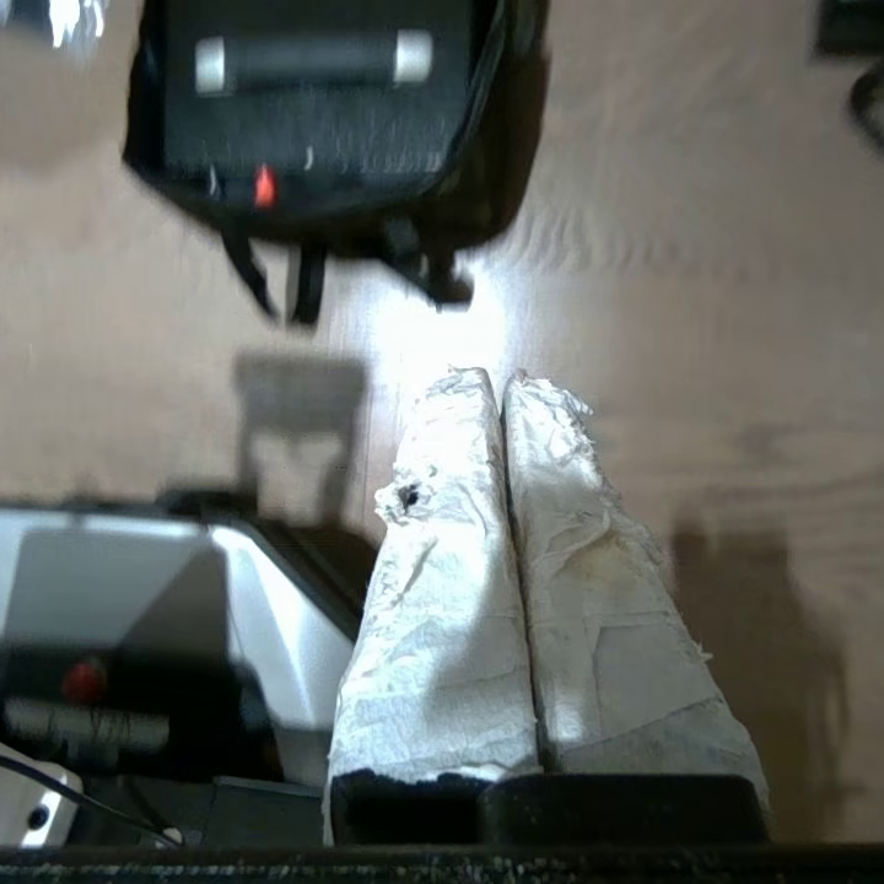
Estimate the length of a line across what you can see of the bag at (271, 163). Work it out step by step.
Physical size ≈ 37.0 cm
Endpoints: (125, 163), (531, 163)
Size in pixels = 531 - 125 = 406 px
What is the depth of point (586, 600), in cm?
7.9
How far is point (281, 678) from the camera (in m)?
0.567
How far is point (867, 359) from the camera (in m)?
0.727
